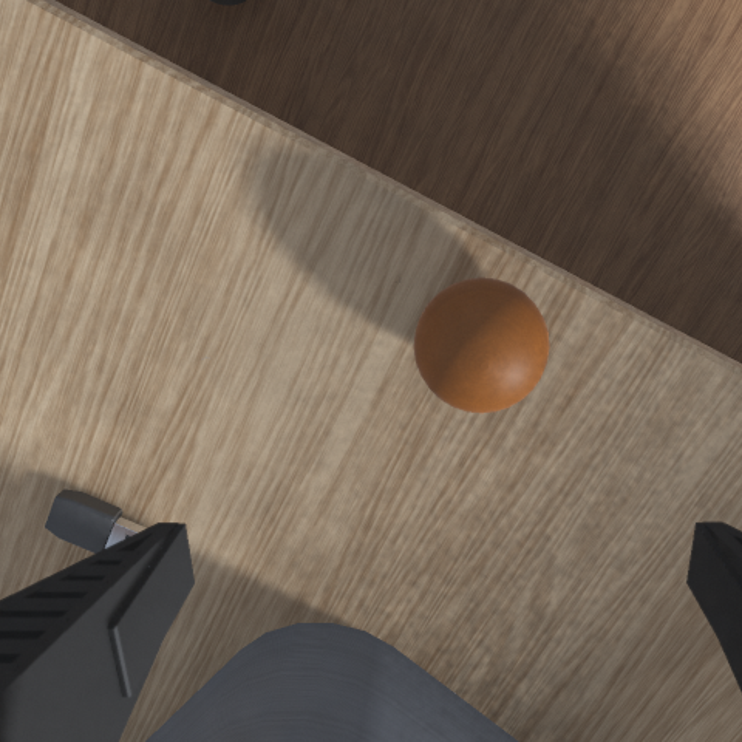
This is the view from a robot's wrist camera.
Q: what depth is the USB stick at
(1) 407 millimeters (2) 123 millimeters (3) 741 millimeters (4) 223 millimeters
A: (4) 223 millimeters
Q: Would a 100 millimeters advance of the TCP along its approach vector fall short of the ball?
(1) Yes (2) No
A: (2) No
Q: Teleop check — nudging the hand 140 millimeters forward, would it still be short of point (93, 277)?
(1) No (2) Yes
A: (1) No
Q: How much should the hand move in the plane normal to the approach direction to point right at the ball?
(1) right: 11 millimeters and down: 23 millimeters (2) right: 11 millimeters and up: 23 millimeters
A: (2) right: 11 millimeters and up: 23 millimeters
Q: is the USB stick on the gripper's right side
(1) No (2) Yes
A: (1) No
Q: Which way and how far, horizontally and vertically, to line the fingers up with point (220, 257)?
(1) right: 70 millimeters and up: 39 millimeters (2) right: 70 millimeters and down: 39 millimeters (3) left: 70 millimeters and down: 39 millimeters (4) left: 70 millimeters and up: 39 millimeters
A: (4) left: 70 millimeters and up: 39 millimeters
